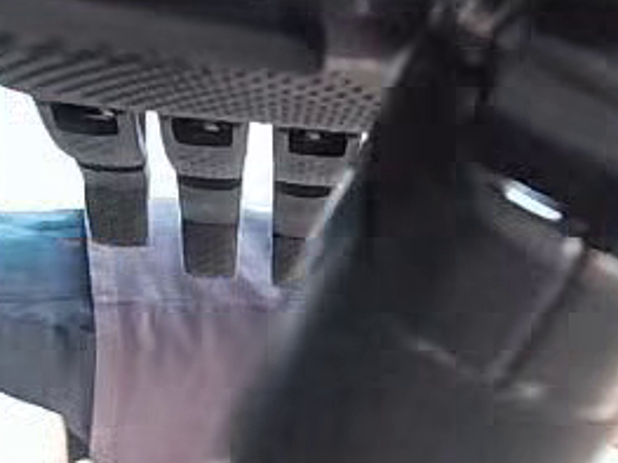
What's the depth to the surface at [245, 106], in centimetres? roughly 9 cm
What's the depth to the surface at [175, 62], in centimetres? roughly 7 cm
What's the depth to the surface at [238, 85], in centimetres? roughly 8 cm
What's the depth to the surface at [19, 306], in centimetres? roughly 62 cm
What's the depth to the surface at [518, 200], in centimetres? roughly 6 cm
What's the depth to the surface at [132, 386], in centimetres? roughly 64 cm
